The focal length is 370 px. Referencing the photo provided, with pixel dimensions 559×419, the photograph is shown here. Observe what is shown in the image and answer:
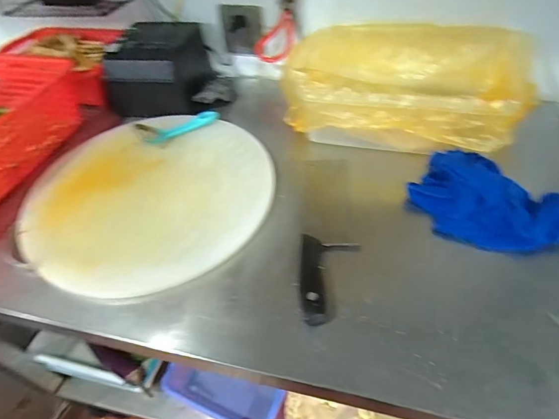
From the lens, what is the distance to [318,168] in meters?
0.60

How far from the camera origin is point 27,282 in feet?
1.62

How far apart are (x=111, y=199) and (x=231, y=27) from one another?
1.394ft

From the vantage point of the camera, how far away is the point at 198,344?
446 millimetres

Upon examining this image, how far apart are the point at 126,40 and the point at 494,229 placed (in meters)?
0.71

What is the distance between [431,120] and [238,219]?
12.46 inches

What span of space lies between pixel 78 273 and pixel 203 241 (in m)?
0.16

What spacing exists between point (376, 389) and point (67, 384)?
97.8 cm

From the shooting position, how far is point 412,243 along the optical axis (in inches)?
19.40

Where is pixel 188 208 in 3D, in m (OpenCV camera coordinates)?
(-0.133, -0.001, 0.558)

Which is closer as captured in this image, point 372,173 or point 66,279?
point 66,279

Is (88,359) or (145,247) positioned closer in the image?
(145,247)

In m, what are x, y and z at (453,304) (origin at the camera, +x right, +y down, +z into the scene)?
(0.211, 0.116, 0.439)

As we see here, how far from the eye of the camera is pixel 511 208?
47.2 centimetres

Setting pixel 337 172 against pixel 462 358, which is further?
pixel 337 172

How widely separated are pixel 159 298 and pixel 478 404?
0.38 meters

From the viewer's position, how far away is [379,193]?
1.847 ft

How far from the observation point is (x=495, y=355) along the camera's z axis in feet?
1.29

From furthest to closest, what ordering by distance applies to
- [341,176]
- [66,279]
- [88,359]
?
[88,359], [341,176], [66,279]

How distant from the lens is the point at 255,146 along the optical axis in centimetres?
63.0

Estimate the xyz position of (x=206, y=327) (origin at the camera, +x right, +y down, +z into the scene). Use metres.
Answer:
(-0.088, 0.143, 0.454)

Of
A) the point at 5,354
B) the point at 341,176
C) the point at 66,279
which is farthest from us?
the point at 5,354

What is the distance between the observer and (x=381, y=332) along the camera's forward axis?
1.363 feet
